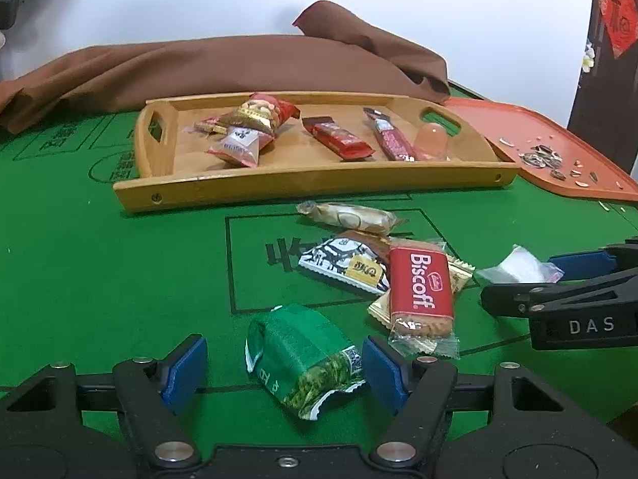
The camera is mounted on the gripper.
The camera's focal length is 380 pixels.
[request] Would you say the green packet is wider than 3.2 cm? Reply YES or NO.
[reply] YES
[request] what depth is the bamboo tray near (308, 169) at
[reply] 28.2 cm
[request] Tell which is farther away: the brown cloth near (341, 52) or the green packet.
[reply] The brown cloth
